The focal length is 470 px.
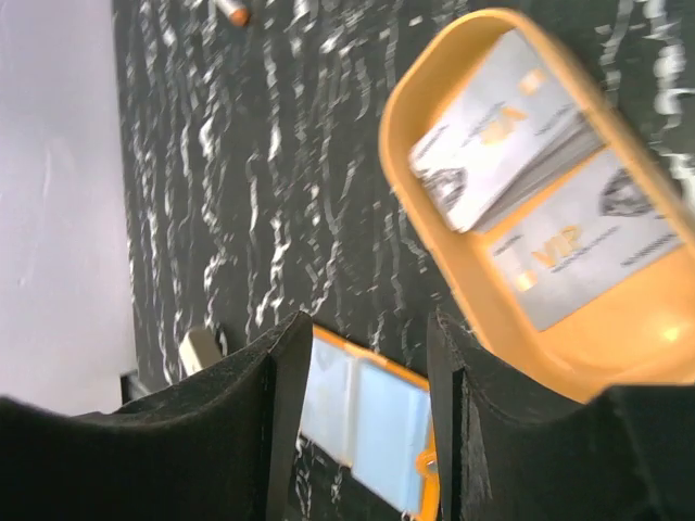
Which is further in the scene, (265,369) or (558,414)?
(265,369)

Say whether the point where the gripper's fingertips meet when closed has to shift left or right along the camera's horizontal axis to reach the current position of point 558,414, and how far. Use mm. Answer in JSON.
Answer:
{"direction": "right", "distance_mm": 26}

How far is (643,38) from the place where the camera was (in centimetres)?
19.6

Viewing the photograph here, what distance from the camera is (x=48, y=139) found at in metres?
0.68

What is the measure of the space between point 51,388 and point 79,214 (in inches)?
10.46

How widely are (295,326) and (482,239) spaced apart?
158mm

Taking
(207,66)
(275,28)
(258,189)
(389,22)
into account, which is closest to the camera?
(389,22)

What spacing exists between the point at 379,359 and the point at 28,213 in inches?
22.84

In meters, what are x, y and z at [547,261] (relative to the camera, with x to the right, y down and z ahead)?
(0.103, 0.000, 0.232)

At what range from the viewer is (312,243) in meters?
0.39

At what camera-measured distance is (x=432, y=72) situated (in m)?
0.24

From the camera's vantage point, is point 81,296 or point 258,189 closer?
point 258,189

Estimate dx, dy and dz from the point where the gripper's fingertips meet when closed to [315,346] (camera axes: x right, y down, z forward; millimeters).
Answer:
(-31, 50, 234)

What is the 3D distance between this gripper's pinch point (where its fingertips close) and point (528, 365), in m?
0.12

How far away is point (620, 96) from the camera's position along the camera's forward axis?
20.5 centimetres

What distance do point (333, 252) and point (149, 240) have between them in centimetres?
37.8

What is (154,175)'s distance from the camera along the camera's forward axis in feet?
2.02

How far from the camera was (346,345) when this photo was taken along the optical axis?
0.36 metres

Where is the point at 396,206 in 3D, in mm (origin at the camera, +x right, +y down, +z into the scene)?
(34, -36, 316)

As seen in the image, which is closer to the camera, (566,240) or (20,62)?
(566,240)

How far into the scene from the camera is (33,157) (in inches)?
26.34

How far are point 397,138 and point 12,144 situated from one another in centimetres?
61.2

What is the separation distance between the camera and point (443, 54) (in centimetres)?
23.1

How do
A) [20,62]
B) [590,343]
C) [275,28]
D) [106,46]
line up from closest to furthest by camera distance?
1. [590,343]
2. [275,28]
3. [20,62]
4. [106,46]

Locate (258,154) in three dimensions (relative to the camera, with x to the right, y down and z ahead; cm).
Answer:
(-7.9, -9.5, 43.5)

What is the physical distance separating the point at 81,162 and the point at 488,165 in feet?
2.17

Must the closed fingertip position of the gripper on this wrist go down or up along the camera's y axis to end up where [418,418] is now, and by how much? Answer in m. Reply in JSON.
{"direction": "down", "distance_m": 0.085}
